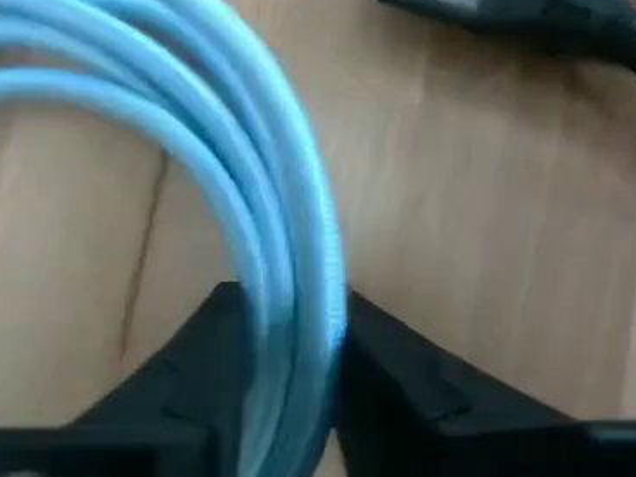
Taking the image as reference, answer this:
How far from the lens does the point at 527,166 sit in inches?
4.39

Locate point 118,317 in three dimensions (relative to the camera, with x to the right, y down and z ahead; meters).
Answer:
(-0.042, 0.017, 0.115)

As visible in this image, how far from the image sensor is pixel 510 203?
11.1 cm

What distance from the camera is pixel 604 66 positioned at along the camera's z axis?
0.368 ft

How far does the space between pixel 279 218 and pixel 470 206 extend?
39mm

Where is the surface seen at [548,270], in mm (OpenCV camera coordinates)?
(42, 6, 110)

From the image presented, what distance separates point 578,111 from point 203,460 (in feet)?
0.315

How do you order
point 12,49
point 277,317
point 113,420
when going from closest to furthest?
point 113,420 → point 277,317 → point 12,49

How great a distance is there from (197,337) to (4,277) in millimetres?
64

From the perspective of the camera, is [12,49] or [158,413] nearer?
[158,413]

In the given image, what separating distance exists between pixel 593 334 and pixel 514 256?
0.062ft

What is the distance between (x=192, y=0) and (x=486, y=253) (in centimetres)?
7.1

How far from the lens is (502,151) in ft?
0.368

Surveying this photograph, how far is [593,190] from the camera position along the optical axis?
110 millimetres

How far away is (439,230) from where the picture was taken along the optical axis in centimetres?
11.2

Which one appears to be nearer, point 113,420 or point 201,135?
point 113,420

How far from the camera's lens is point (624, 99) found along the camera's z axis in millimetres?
111

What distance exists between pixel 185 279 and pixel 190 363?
4.4cm

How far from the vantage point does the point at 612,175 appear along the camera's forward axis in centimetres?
11.0

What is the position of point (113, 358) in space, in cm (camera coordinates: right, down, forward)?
(-4.3, 2.5, 11.4)

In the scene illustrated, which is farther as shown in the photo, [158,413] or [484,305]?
[484,305]

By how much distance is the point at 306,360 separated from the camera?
0.297 feet

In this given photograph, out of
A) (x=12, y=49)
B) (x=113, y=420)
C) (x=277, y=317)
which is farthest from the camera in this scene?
(x=12, y=49)
